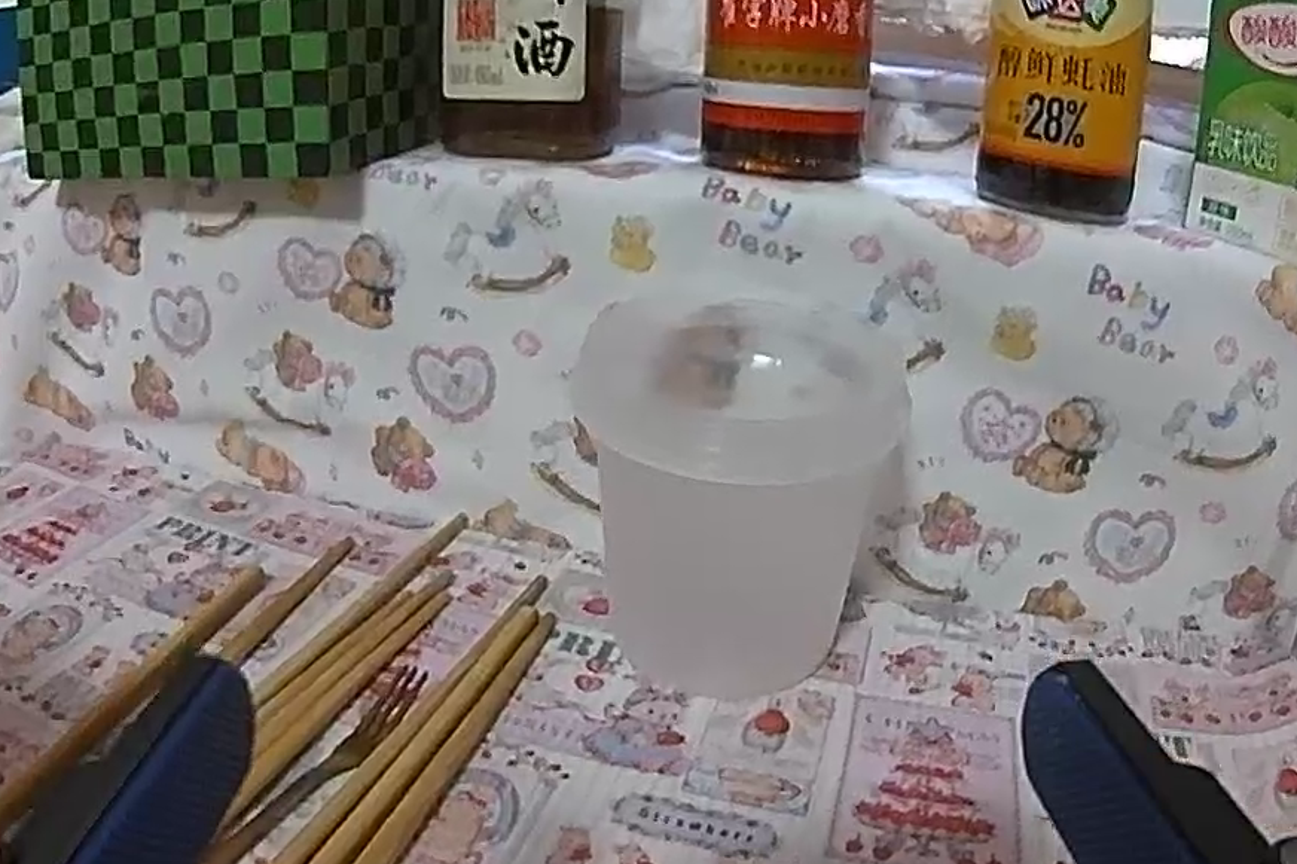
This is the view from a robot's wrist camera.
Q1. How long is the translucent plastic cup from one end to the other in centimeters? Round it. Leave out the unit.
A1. 13

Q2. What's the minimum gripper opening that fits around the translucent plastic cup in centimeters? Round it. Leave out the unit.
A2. 8

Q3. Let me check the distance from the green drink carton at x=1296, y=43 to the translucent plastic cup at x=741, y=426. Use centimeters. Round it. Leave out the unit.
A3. 25

